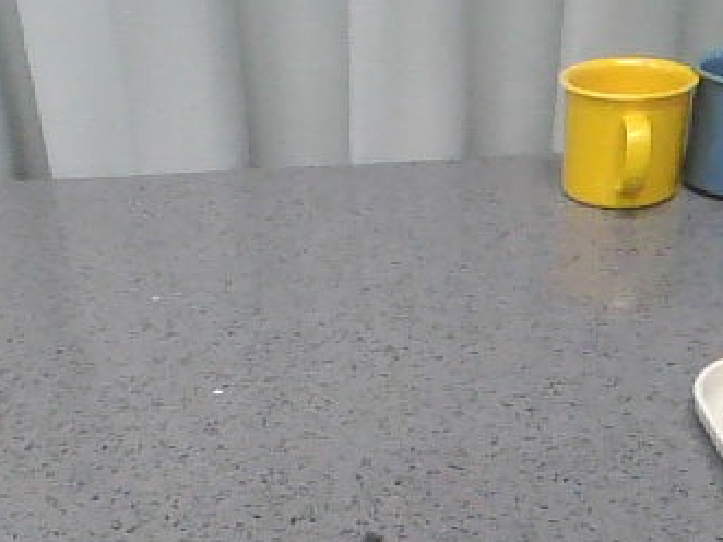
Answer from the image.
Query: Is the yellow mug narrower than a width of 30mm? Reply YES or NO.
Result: NO.
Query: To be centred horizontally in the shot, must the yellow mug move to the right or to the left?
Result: Left.
